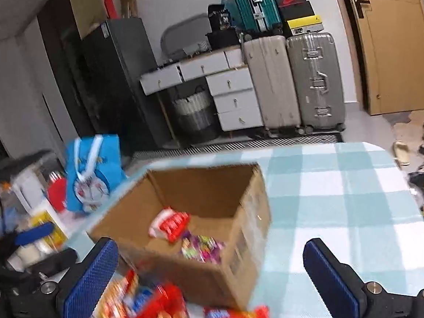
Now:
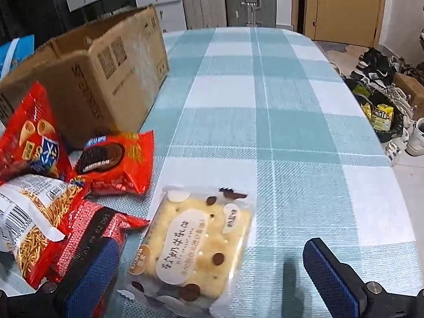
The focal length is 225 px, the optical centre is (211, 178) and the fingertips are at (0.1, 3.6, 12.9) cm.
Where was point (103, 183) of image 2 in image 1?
out of view
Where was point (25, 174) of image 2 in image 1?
out of view
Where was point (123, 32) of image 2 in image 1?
[243, 220]
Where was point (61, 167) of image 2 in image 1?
out of view
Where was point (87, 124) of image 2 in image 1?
[209, 297]
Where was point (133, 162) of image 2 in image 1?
out of view
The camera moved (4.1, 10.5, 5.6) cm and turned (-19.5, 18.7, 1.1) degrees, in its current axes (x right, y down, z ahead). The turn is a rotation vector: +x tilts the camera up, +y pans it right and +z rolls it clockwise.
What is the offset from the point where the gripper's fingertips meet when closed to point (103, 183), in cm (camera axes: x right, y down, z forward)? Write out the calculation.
In image 1: out of view, so can't triangulate
Estimated depth ≈ 16.5 cm
Right of the camera ≈ -8.6 cm
Down from the camera ≈ 0.4 cm
Offset = (right, down, depth) − fingertips = (-8.6, 0.4, 16.5) − (0.1, 3.6, 12.9) = (-8.7, -3.2, 3.6) cm
Would closing now pinch that exact spot? no
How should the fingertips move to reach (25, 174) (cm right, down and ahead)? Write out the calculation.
In image 1: out of view, so can't triangulate
Estimated depth ≈ 13.8 cm
Right of the camera ≈ -15.3 cm
Down from the camera ≈ -0.3 cm
Offset = (right, down, depth) − fingertips = (-15.3, -0.3, 13.8) − (0.1, 3.6, 12.9) = (-15.4, -3.9, 0.9) cm
Would closing now pinch that exact spot? no
